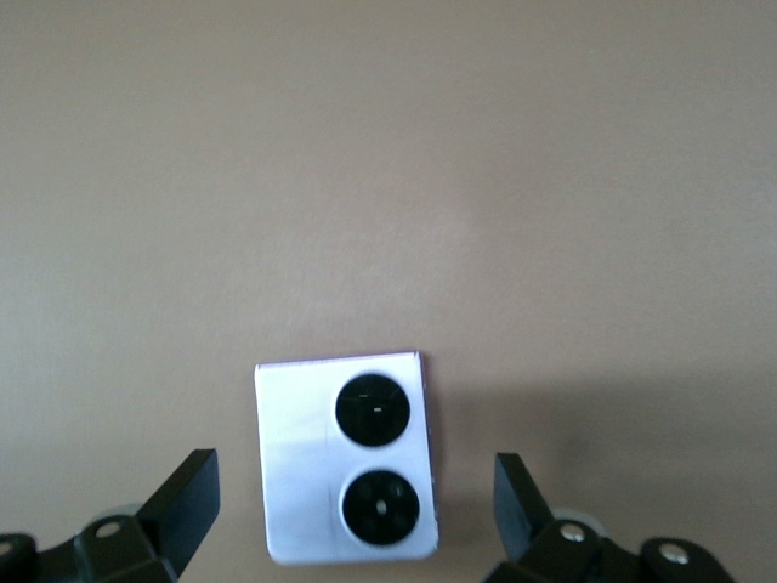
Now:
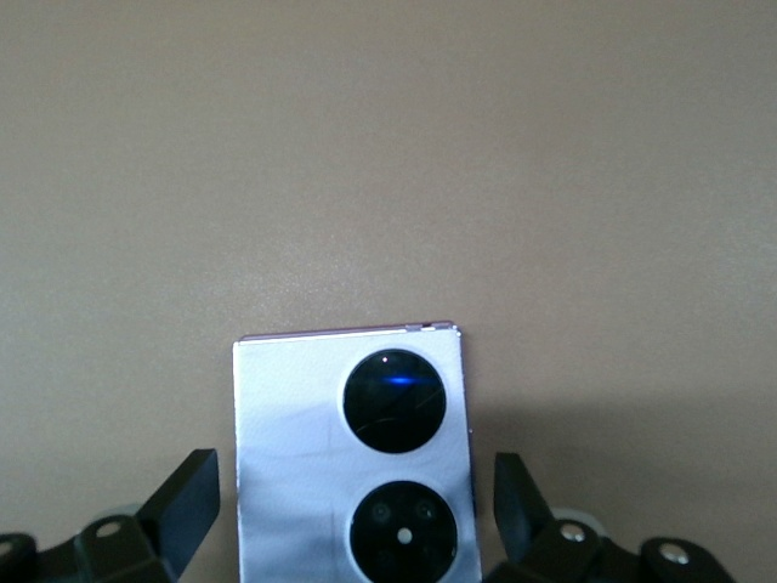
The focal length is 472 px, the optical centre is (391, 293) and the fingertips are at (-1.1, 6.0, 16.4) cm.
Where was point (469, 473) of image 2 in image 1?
[428, 461]
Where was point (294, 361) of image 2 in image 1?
[299, 381]
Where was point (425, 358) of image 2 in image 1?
[394, 379]
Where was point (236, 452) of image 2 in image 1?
[259, 446]
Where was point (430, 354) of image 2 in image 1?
[398, 375]
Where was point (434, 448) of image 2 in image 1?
[402, 445]
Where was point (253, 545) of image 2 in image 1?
[275, 511]
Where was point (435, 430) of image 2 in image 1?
[402, 431]
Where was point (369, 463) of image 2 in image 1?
[355, 456]
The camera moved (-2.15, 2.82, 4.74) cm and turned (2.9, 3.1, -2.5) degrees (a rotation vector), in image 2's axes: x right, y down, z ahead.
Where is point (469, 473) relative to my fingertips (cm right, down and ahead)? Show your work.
In image 1: (428, 461)
Lens distortion: small
With the camera's turn undone = (428, 461) rotated by (-2.9, -3.1, 2.5) degrees = (395, 489)
Disparity in x = 395 - 469 = -74 px
Pixels from centre = 395 - 391 = 4 px
Depth = (focal length * move right - pixels from centre * move ahead) / disparity = (472 * (-2.15) - 4 * 4.74) / (-74) = (-1014.8 - 18.96) / (-74) = -1033.76 / (-74) = 14.0 cm
Right of the camera = (x - centre x) * depth / focal length = (469 - 391) * 14.0 / 472 = 2.3 cm
Down from the camera = (y - centre y) * depth / focal length = (473 - 293) * 14.0 / 472 = 5.3 cm
Offset = (right, down, depth) - fingertips = (2.3, 5.3, 14.0) - (-1.1, 6.0, 16.4) = (3.4, -0.7, -2.4) cm
Would closing now pinch that exact spot? maybe
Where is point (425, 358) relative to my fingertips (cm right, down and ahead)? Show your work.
In image 1: (394, 379)
Lens distortion: small
With the camera's turn undone = (394, 379) rotated by (-2.9, -3.1, 2.5) degrees = (364, 404)
Disparity in x = 364 - 425 = -61 px
Pixels from centre = 364 - 391 = -27 px
Depth = (focal length * move right - pixels from centre * move ahead) / disparity = (472 * (-2.15) - (-27) * 4.74) / (-61) = (-1014.8 - (-127.98)) / (-61) = -886.82 / (-61) = 14.5 cm
Right of the camera = (x - centre x) * depth / focal length = (425 - 391) * 14.5 / 472 = 1.0 cm
Down from the camera = (y - centre y) * depth / focal length = (358 - 293) * 14.5 / 472 = 2.0 cm
Offset = (right, down, depth) - fingertips = (1.0, 2.0, 14.5) - (-1.1, 6.0, 16.4) = (2.1, -4.0, -1.9) cm
Would closing now pinch that exact spot? no
